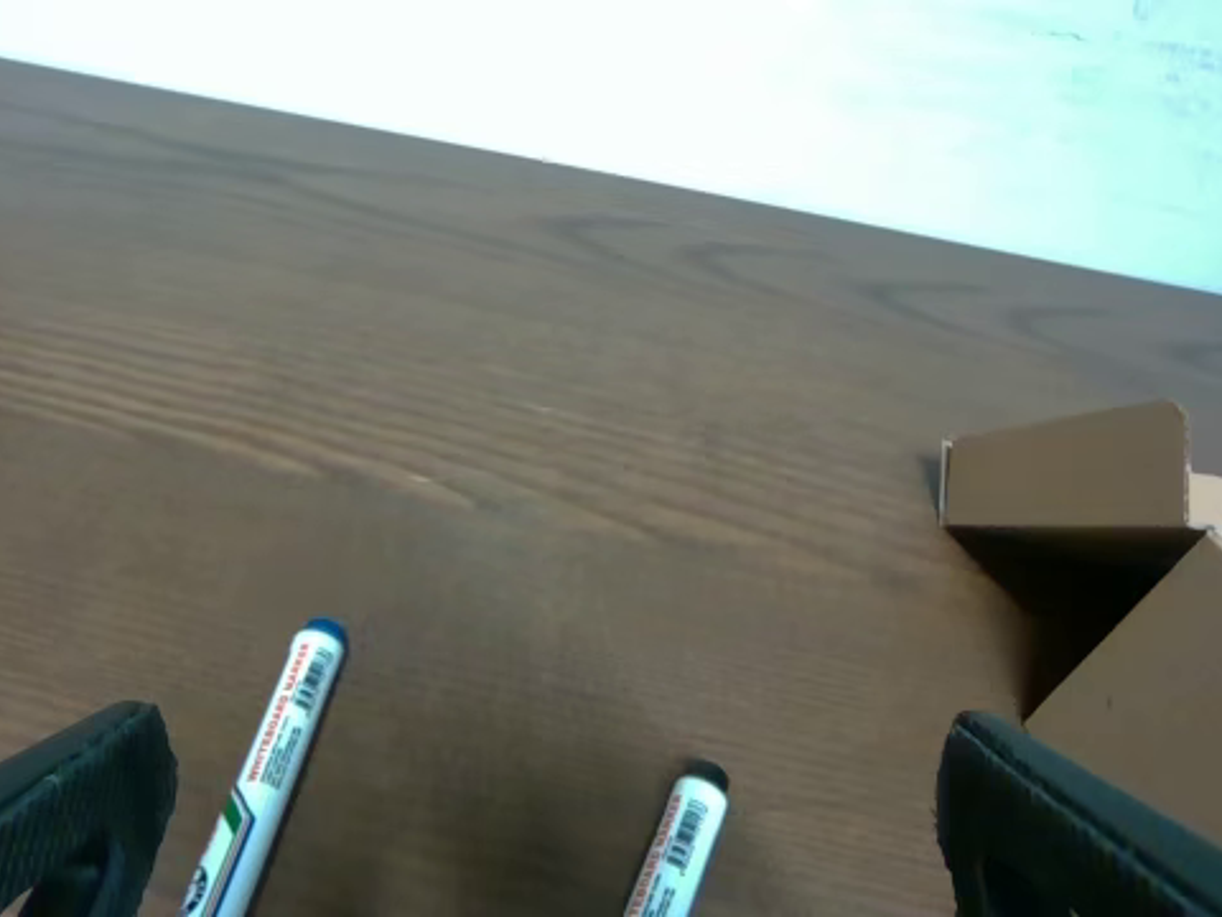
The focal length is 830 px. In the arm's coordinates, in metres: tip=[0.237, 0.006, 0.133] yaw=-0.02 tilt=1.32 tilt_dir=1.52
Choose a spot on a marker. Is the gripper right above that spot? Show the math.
Marker: pixel (263, 793)
Spot straight below the gripper: below the image
Offset right in the image ≈ -0.057 m
Offset up in the image ≈ 0.055 m
Image right, in the arm's axes = (cos(yaw), sin(yaw)) = (cos(-0.02), sin(-0.02)) = (1.000, -0.020)
Image up, in the arm's axes = (-sin(yaw), cos(yaw)) = (0.020, 1.000)
Move = offset right * image right + offset up * image up = -0.057 * (1.000, -0.020) + 0.055 * (0.020, 1.000) = (-0.056, 0.056) m
Target = tip + move = (0.237, 0.006) + (-0.056, 0.056) = (0.181, 0.062) m
Distance to move = sqrt((-0.056)^2 + 0.056^2) = 0.079 m
Lined up (within 0.02 m)? 0.079 >= 0.02, so no
